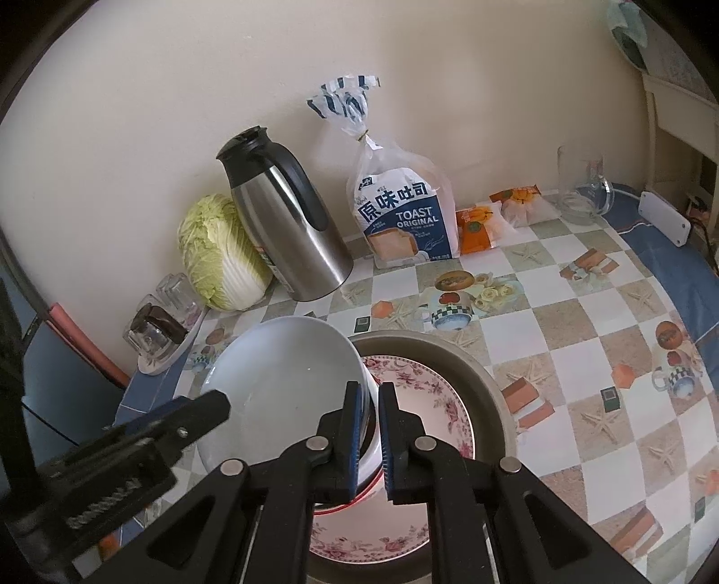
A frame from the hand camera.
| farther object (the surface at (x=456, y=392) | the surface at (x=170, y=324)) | the surface at (x=170, y=324) |
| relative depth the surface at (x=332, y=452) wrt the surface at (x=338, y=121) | -0.238 meters |
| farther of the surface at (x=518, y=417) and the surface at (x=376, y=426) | the surface at (x=518, y=417) |
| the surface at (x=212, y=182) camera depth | 0.445 meters |
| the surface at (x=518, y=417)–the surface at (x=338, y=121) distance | 0.419 meters |
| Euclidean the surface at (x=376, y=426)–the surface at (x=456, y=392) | 0.092 meters |
